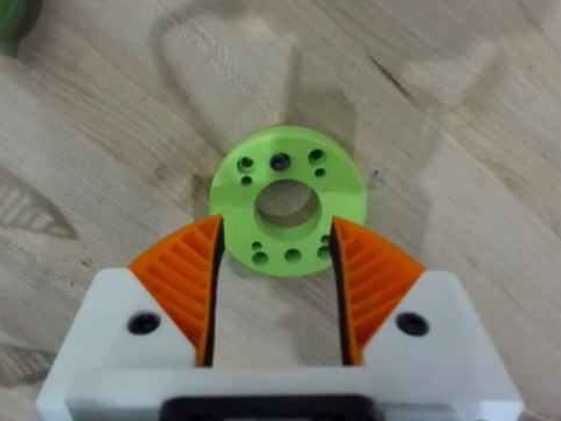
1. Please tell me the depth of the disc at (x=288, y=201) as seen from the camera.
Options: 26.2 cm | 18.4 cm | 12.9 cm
26.2 cm
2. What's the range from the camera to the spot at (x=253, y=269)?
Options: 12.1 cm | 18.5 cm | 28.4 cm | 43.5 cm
28.4 cm
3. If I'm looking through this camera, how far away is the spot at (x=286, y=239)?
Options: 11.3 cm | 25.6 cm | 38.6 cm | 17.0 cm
25.6 cm
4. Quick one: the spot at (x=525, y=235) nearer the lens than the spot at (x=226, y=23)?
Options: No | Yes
No
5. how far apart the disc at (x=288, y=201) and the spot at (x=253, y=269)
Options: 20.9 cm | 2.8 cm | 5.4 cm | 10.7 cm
5.4 cm
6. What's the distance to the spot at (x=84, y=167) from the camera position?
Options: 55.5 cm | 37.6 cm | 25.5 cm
25.5 cm
